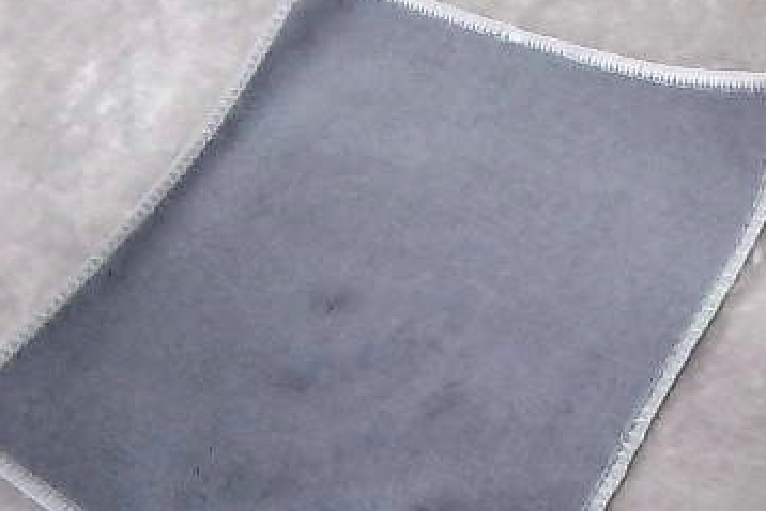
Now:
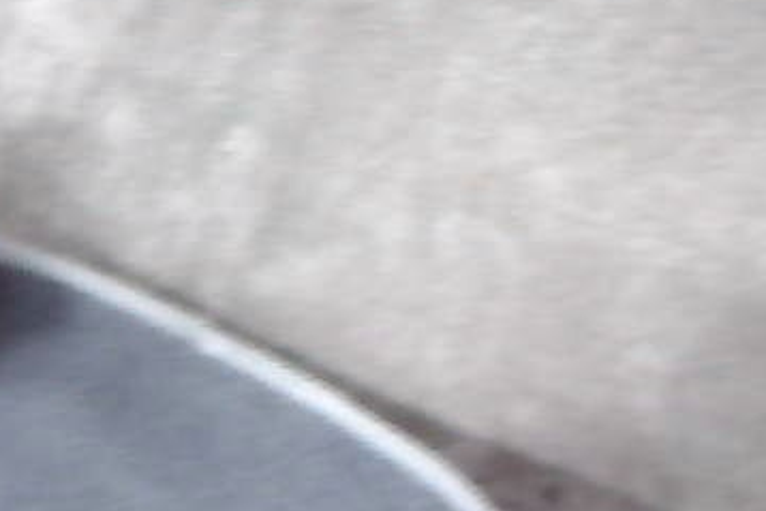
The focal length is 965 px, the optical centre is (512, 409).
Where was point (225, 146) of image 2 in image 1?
out of view
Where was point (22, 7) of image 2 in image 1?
out of view
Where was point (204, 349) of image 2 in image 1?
[503, 44]
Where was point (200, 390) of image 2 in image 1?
[499, 62]
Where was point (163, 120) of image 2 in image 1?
out of view
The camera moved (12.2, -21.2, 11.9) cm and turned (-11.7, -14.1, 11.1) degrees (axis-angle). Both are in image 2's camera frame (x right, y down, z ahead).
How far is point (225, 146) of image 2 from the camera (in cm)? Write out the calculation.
Match in image 1: out of view, so can't triangulate
Depth by eye ≈ 23.4 cm
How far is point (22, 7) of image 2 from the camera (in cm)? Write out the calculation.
Match in image 1: out of view, so can't triangulate
Depth by eye ≈ 29.8 cm
